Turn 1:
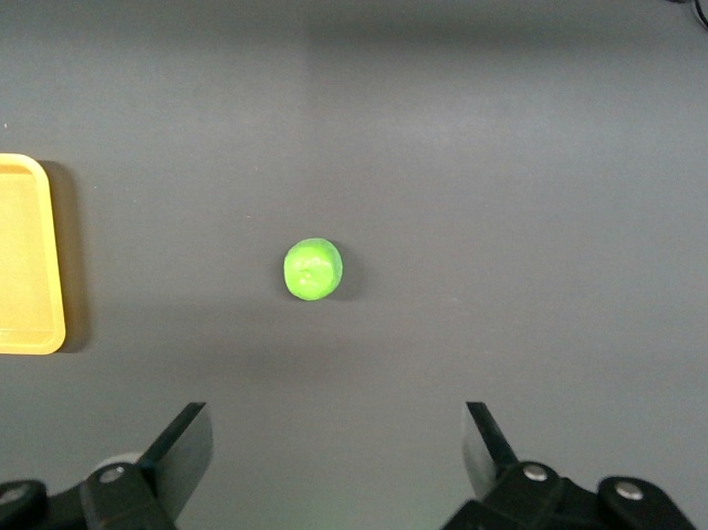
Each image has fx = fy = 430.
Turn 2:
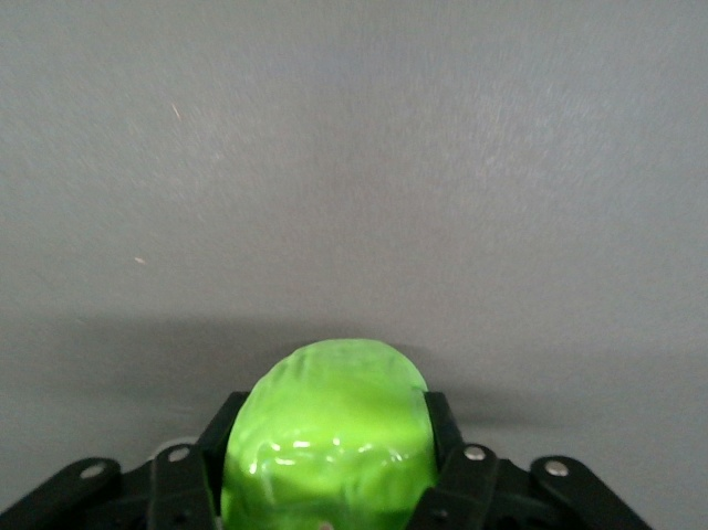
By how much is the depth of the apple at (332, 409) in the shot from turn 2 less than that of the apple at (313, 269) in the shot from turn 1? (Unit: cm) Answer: 37.8 cm
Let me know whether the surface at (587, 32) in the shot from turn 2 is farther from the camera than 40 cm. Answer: no
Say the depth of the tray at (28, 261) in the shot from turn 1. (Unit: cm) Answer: 57.8 cm
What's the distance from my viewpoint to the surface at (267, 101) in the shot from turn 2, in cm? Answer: 17.2 cm
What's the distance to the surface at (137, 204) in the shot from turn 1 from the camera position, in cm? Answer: 56.1 cm
